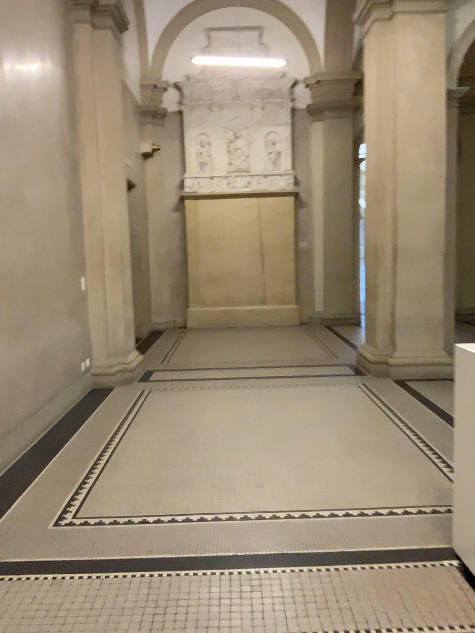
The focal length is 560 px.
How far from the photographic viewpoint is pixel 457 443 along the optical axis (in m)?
2.50

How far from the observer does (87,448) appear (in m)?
4.16

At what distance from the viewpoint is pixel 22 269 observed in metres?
4.24

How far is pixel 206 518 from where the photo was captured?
9.92 feet

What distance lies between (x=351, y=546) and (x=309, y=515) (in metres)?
0.35

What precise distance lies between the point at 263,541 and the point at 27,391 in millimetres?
2331

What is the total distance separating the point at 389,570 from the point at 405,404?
8.70ft

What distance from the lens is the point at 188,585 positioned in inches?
95.5

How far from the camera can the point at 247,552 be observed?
2677mm

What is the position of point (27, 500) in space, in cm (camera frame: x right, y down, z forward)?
(-125, 109, 331)

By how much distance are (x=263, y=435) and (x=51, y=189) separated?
2823mm

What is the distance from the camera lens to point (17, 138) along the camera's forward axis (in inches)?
163

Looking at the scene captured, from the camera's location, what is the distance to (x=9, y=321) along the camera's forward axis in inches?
157

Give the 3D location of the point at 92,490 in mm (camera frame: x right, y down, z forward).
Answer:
(-892, 1066, 3427)

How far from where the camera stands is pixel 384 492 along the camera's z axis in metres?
3.26

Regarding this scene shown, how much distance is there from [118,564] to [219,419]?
223 centimetres

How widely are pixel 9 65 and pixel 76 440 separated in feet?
9.31

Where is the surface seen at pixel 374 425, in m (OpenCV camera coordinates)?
(1.10, 0.88, 4.49)
